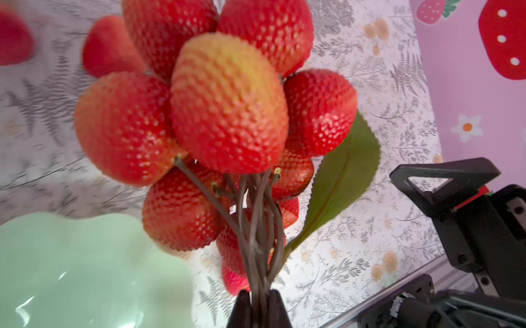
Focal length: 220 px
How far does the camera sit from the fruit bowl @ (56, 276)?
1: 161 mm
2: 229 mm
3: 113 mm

2

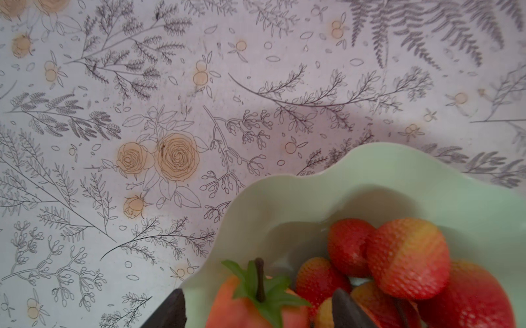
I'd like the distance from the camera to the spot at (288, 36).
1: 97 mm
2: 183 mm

2

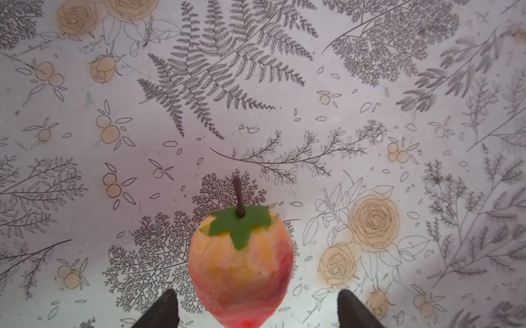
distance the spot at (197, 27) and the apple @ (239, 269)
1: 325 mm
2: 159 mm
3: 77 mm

2

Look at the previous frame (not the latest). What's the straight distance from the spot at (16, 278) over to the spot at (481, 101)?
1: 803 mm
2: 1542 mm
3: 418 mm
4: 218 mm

3

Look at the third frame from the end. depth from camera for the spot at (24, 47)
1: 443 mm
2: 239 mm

2

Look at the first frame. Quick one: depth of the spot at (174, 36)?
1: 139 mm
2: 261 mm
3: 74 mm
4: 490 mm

3

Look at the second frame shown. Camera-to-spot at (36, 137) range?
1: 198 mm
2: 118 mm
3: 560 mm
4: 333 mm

1

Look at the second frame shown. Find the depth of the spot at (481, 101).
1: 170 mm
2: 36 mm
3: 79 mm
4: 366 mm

1

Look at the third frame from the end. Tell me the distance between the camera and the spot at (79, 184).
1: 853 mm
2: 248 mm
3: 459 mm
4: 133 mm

2

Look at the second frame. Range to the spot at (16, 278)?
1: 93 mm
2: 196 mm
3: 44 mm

2

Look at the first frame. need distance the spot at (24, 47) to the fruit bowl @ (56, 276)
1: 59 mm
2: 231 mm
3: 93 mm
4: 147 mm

2

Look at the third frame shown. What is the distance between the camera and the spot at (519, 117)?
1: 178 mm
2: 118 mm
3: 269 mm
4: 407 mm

1

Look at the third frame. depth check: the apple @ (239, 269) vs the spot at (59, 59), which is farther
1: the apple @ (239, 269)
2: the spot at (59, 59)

2

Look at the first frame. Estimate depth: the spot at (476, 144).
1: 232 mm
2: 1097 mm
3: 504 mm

3

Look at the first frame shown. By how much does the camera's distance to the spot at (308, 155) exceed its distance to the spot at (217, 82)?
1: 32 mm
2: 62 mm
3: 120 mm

1

